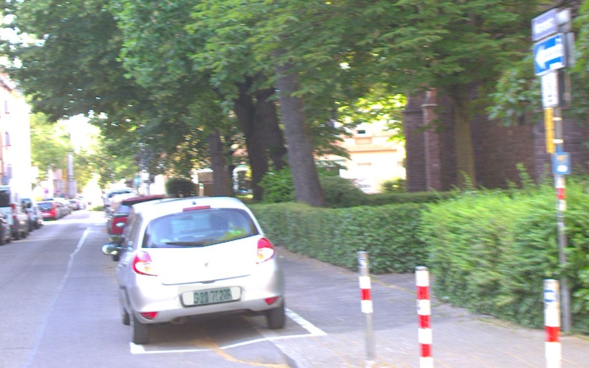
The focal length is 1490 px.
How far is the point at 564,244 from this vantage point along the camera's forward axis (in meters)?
13.6

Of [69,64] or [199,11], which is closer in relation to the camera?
[199,11]

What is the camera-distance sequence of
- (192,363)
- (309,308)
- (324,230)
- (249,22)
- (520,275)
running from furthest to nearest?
(324,230) > (249,22) > (309,308) > (520,275) > (192,363)

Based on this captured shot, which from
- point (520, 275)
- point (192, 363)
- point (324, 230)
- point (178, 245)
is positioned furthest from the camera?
point (324, 230)

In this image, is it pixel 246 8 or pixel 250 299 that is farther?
pixel 246 8

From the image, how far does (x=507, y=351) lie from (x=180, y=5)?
57.2 ft

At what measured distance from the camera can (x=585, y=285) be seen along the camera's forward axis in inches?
530

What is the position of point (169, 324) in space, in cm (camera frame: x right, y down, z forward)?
(-135, 151, 1616)

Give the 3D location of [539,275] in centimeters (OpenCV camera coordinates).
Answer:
(235, 87, 1438)

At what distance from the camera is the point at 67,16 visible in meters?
43.9

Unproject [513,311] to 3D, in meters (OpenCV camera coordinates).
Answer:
(2.26, 1.31, 15.53)

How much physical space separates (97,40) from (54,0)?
1878 millimetres

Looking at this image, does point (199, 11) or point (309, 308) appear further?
point (199, 11)

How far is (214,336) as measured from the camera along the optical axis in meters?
16.5

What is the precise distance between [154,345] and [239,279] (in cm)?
114

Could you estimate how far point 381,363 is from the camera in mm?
12407

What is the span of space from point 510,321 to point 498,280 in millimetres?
481

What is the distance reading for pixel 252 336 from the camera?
16.0 m

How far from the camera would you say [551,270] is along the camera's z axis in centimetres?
1392

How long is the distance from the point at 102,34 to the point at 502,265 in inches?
1187

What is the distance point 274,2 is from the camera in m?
26.8

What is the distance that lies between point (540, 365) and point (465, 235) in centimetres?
447

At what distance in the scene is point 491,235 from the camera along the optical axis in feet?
51.3
